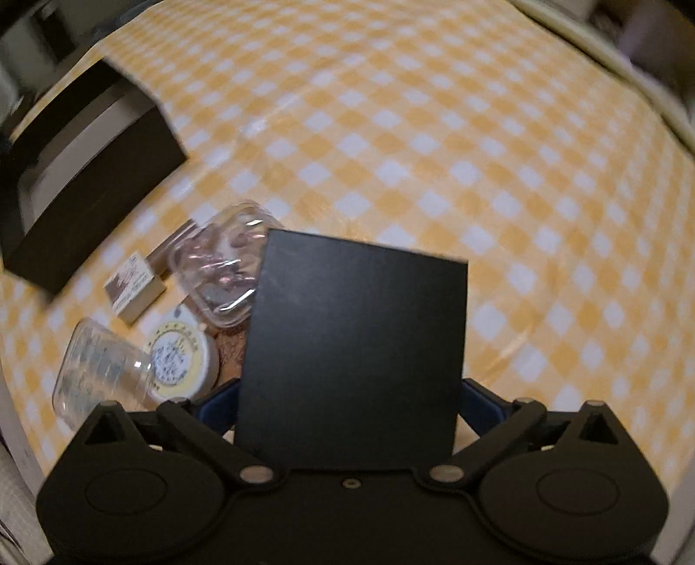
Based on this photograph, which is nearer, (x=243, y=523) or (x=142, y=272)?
(x=243, y=523)

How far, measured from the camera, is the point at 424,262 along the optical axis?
0.381 ft

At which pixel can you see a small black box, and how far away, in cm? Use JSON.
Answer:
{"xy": [356, 357], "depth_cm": 10.7}

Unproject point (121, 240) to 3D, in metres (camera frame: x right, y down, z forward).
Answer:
(-0.192, -0.050, 0.213)

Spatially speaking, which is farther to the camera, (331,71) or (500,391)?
(331,71)

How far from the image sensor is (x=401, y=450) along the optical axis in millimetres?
100

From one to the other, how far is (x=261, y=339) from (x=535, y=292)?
6.91 inches

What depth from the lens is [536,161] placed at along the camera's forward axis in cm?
21.7

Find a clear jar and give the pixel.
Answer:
(100, 370)

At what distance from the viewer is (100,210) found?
0.18m

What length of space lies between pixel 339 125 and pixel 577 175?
0.674 ft

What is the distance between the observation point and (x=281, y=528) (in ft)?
0.14

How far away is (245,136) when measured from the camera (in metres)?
0.23

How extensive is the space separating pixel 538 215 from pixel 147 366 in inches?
11.26

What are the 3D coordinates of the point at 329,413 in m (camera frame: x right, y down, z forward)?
(-0.008, 0.037, 0.102)

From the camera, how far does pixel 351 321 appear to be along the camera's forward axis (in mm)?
110

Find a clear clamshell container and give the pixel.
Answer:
(217, 270)

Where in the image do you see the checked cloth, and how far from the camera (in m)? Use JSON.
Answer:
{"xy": [478, 152], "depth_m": 0.222}

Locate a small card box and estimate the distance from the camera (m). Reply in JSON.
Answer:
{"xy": [135, 287], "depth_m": 0.188}

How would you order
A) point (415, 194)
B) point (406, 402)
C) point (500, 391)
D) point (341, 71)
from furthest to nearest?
point (341, 71)
point (415, 194)
point (500, 391)
point (406, 402)

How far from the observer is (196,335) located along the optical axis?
0.17m

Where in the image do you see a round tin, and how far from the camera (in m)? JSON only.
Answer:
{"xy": [183, 352], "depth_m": 0.170}

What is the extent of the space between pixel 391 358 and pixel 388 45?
31.7 centimetres
